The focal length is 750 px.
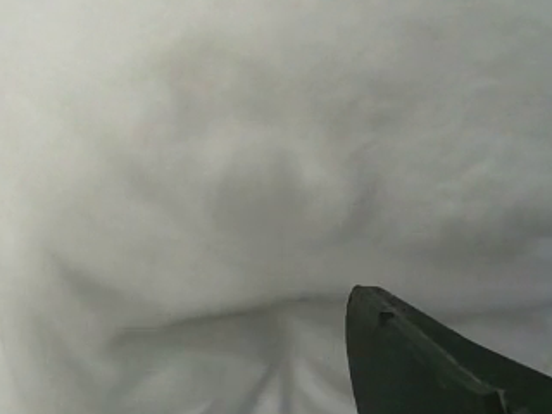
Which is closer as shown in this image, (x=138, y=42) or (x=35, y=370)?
(x=138, y=42)

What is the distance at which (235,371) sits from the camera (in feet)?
0.573

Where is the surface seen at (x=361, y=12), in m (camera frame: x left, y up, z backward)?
(-0.015, 0.036, -0.142)

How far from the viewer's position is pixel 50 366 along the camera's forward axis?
0.571 feet

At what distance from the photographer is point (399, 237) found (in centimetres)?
15.9

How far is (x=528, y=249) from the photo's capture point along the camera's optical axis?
164 mm

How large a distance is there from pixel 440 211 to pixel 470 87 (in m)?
0.026

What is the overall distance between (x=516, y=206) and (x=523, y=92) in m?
0.024

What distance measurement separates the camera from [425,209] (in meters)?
0.156

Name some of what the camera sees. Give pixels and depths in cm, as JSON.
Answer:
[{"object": "bulging pillow", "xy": [338, 50], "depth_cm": 14.4}]

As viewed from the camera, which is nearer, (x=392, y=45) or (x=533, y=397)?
(x=533, y=397)

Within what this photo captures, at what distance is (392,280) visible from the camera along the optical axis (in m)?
0.166

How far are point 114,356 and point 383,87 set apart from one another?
3.33 inches

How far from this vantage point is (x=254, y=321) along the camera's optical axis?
173mm

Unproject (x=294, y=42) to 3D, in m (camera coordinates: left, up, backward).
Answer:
(-0.003, 0.031, -0.144)

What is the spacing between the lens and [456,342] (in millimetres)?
113

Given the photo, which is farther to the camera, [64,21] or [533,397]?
[64,21]

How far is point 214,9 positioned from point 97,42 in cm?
2.7
